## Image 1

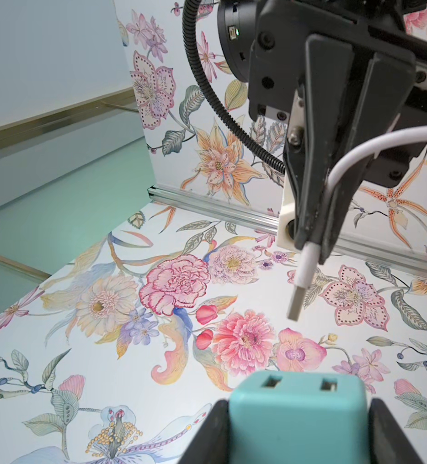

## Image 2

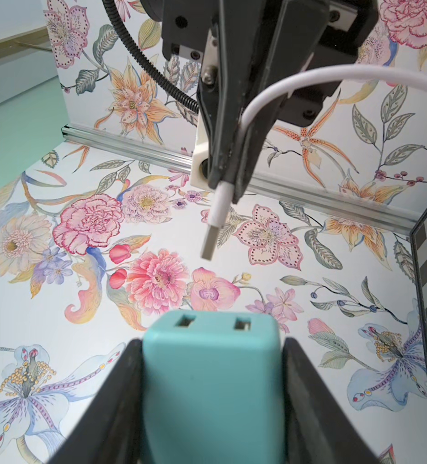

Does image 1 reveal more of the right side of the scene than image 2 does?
No.
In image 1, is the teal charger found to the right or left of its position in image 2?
Right.
